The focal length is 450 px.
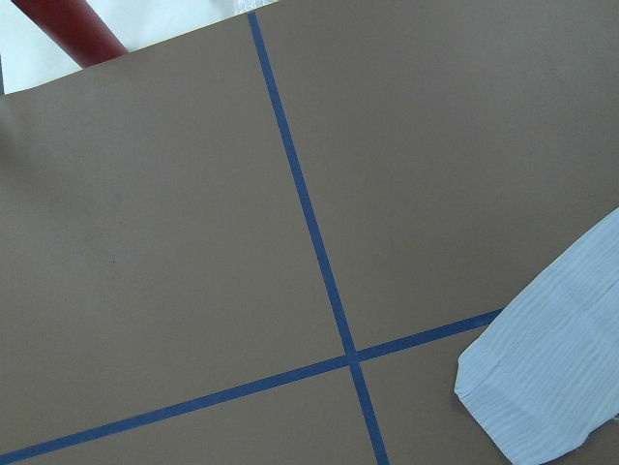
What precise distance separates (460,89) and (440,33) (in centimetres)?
7.0

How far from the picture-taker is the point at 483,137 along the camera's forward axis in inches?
17.56

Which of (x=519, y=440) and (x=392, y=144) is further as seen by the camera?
(x=392, y=144)

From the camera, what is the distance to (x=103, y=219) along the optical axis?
0.480m

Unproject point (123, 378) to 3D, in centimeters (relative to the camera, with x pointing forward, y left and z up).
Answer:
(43.7, 18.1, -13.9)

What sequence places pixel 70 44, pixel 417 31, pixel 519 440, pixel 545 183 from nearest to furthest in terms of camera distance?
pixel 519 440, pixel 545 183, pixel 417 31, pixel 70 44

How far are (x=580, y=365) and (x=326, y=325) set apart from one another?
0.730 ft

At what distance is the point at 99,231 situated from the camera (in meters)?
0.477

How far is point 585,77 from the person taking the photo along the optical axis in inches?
17.59

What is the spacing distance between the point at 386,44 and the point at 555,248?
0.887 feet

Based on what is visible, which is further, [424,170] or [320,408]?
[424,170]

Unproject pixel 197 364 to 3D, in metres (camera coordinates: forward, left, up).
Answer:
(0.430, 0.107, -0.124)

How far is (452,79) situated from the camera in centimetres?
46.5

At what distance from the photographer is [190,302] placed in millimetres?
446

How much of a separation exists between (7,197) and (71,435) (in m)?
0.269

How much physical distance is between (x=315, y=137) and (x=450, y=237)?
0.170 m

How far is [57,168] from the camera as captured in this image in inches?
19.78

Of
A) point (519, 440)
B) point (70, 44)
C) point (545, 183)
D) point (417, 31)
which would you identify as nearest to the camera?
point (519, 440)

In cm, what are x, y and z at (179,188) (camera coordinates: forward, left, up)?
(47.7, 13.8, 4.9)

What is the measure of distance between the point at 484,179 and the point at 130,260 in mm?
364

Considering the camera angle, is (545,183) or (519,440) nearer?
(519,440)

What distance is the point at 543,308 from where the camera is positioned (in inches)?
15.74

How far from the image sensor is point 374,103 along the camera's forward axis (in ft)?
1.542
